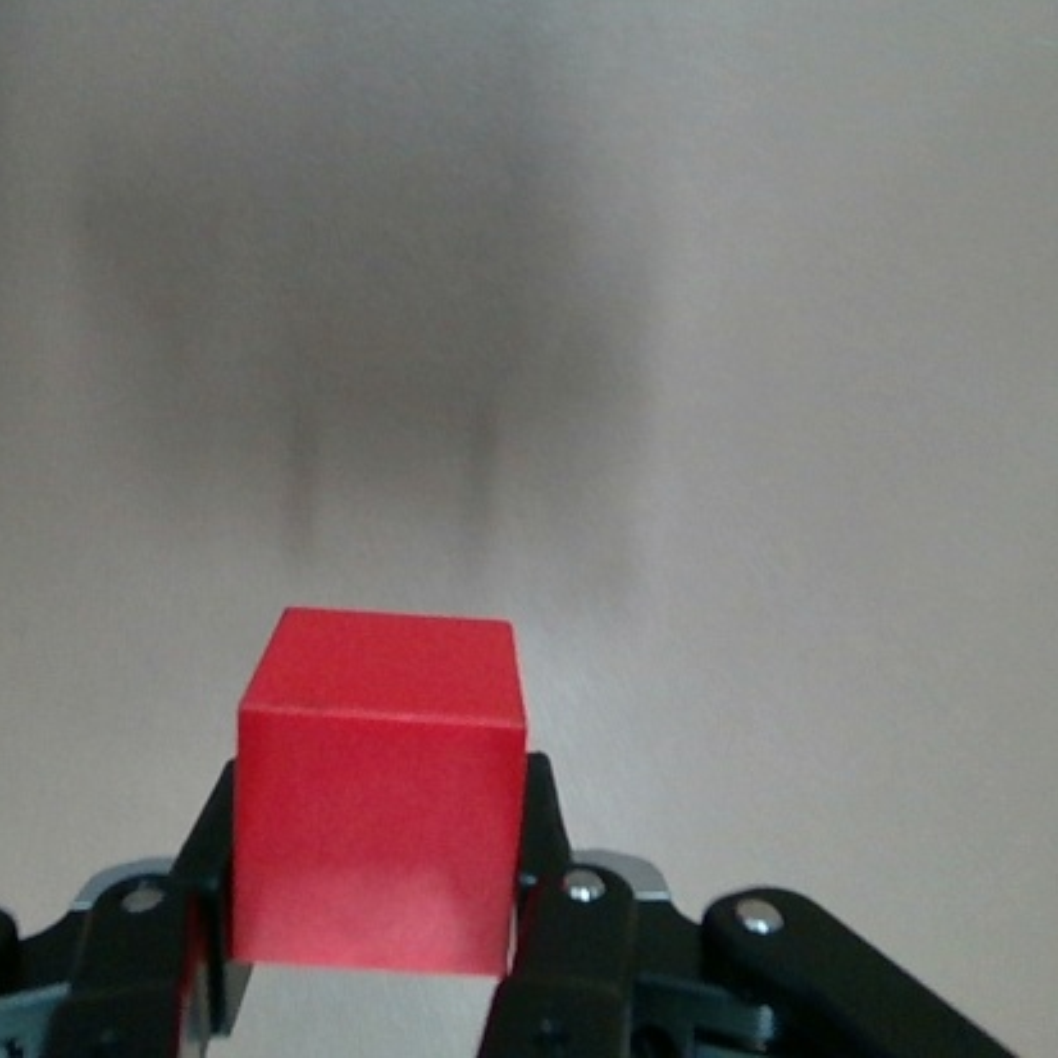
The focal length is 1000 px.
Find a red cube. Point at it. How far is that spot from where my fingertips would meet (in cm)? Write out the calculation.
Where the fingertips would meet: at (386, 808), depth ≈ 16.4 cm
Red cube: at (380, 762), depth ≈ 11.7 cm
Ahead = object depth − fingertip depth = 11.7 − 16.4 = -4.7 cm
Right of the fingertips ≈ 0.2 cm
Down from the fingertips ≈ -2.3 cm
Distance = √(ahead² + right² + down²) = √((-4.7)² + 0.2² + (-2.3)²) = 5.2 cm
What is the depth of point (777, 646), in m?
0.25
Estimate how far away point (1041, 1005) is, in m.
0.25
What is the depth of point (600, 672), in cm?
24.9
